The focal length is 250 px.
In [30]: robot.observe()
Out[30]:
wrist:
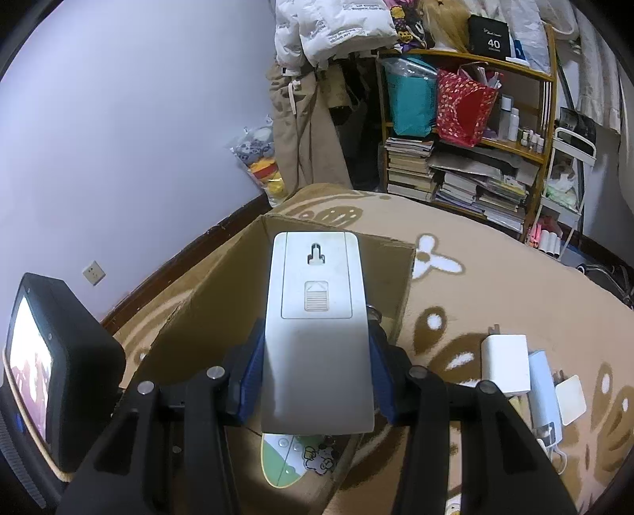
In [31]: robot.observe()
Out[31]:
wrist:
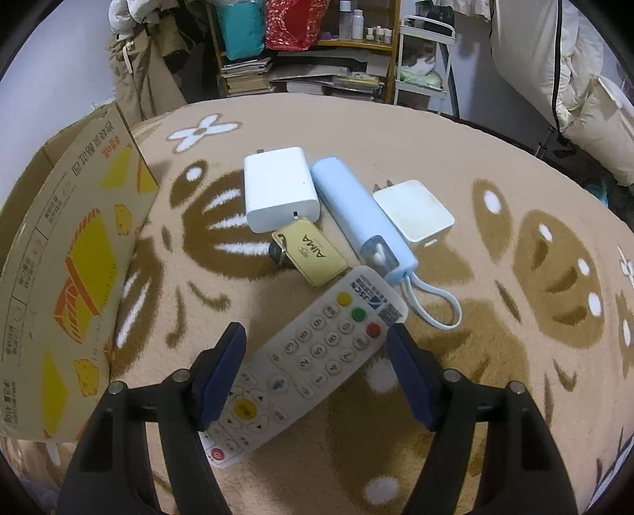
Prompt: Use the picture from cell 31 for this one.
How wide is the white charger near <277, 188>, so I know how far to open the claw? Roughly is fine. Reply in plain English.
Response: About 49 millimeters across.

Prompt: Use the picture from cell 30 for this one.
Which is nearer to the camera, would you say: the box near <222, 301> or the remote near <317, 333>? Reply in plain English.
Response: The remote sits closer.

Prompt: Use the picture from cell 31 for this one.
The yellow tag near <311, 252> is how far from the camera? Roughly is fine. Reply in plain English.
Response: The depth is 158 millimeters.

